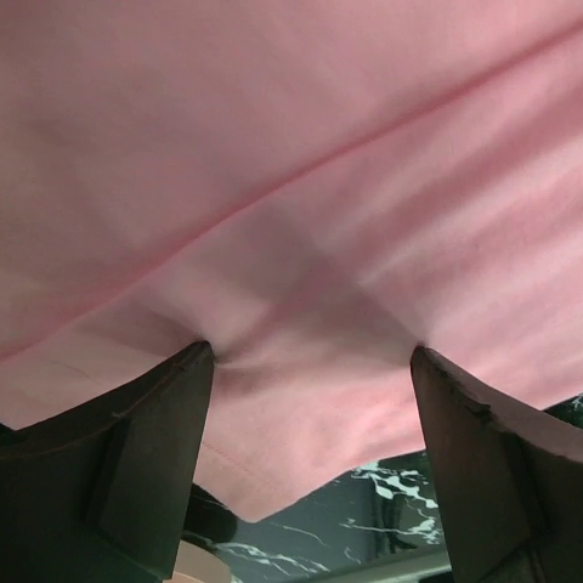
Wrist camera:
If the gripper moves 2 centimetres in the direction it points, is it still short of the pink cloth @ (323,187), or not?
Answer:
Nope.
For alignment with the pink cloth, what lateral step should the arm take?
Answer:
Right 0.3 centimetres.
